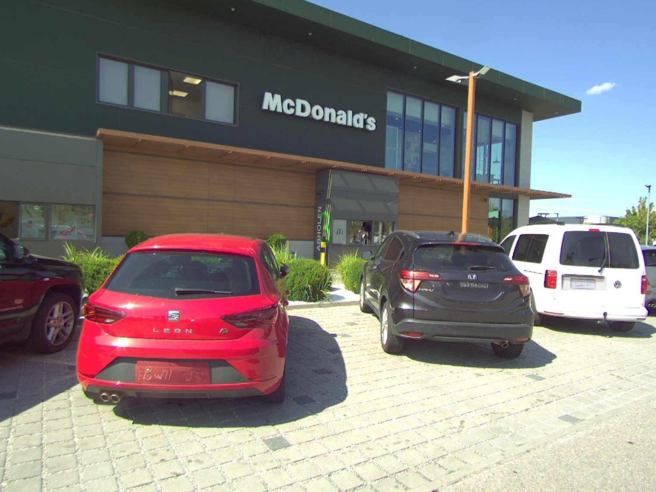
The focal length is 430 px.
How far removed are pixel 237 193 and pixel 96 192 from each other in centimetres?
496

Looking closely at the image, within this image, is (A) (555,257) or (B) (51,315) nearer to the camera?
(B) (51,315)

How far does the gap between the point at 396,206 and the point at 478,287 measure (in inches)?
605

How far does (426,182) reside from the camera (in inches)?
843

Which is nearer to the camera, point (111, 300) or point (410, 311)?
point (111, 300)

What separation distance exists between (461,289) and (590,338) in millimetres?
3205

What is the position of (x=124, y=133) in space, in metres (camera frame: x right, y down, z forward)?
(-5.92, -3.14, 12.09)

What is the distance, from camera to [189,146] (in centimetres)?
1398

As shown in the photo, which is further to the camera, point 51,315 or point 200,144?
point 200,144

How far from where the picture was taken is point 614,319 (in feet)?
25.5

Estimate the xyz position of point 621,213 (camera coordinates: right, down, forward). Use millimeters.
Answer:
(27959, -2980, 42194)

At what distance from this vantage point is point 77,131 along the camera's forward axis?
41.9 feet

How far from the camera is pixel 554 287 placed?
7.41 metres

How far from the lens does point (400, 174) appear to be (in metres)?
19.7

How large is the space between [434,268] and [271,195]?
481 inches

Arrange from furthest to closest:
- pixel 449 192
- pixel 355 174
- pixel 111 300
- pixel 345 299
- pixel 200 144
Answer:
pixel 449 192 → pixel 355 174 → pixel 200 144 → pixel 345 299 → pixel 111 300

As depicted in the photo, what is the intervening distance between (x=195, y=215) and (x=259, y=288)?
1225 cm

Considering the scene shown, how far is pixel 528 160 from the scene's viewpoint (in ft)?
86.3

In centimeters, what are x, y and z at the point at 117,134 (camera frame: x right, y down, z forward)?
(-622, -317, 1232)

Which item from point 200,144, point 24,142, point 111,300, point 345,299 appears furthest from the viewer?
point 200,144

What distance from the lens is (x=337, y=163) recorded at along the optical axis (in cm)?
1651

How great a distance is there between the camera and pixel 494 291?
504 centimetres

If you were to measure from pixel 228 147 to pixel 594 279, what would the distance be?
35.7 feet
